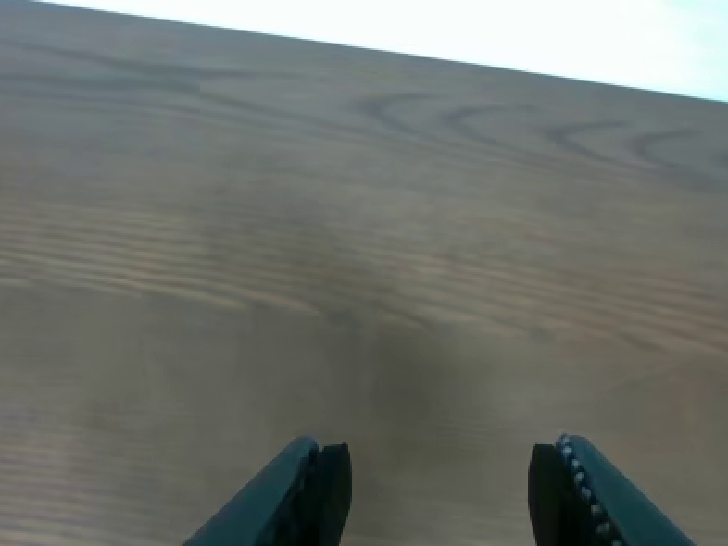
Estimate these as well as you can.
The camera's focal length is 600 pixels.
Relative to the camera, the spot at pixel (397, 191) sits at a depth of 0.554 meters.
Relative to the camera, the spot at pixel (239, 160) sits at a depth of 0.567 meters.
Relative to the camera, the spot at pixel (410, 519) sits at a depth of 0.395 meters.
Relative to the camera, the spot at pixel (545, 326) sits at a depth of 0.479 meters.
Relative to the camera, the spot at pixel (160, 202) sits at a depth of 0.536 meters.
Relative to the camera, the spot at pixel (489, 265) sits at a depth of 0.511 meters.
